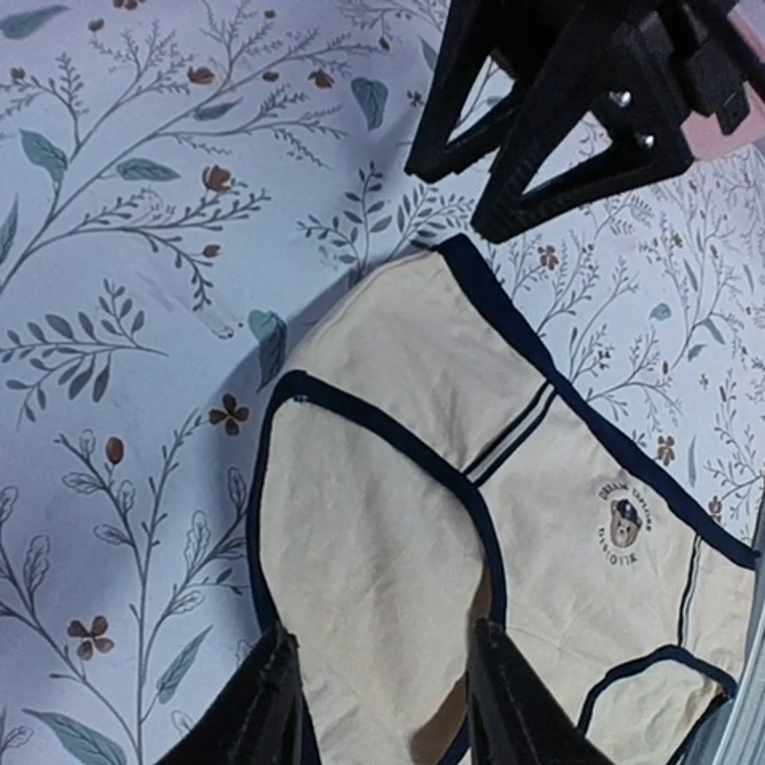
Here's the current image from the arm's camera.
### Would you need to slide right to line up with the underwear at (x=440, y=486)? Write 1 for yes and 0 for no.
1

